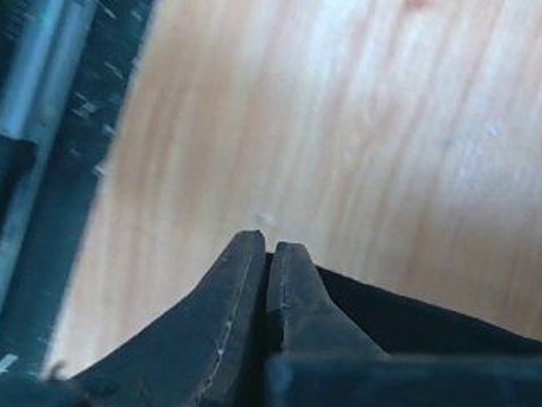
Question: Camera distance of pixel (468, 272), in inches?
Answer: It's roughly 8.1 in from the lens.

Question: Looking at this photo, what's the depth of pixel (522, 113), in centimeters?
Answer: It's about 20.6 cm away.

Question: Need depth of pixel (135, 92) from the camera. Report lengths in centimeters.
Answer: Roughly 24.6 cm from the viewpoint.

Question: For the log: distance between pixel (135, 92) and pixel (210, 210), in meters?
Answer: It comes to 0.050 m.

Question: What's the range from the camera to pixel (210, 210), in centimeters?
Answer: It's roughly 23.3 cm from the lens.

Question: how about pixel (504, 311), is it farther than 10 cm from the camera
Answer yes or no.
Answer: Yes.

